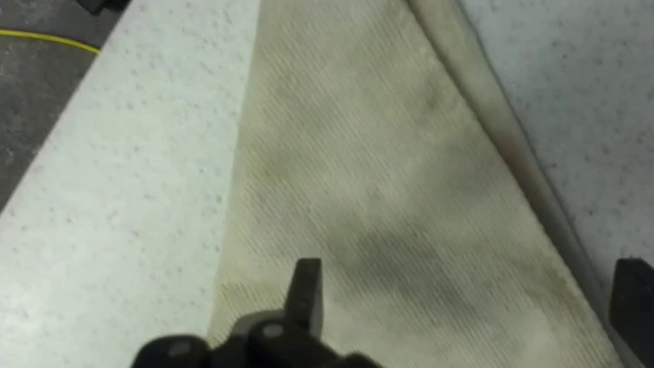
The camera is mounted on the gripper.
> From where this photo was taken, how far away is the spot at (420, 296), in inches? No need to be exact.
8 inches
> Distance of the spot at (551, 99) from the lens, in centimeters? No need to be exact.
19 centimeters
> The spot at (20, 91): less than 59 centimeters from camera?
No
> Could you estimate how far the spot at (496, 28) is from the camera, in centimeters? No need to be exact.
19 centimeters
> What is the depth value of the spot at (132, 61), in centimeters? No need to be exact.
21 centimeters
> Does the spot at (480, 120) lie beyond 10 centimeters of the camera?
Yes
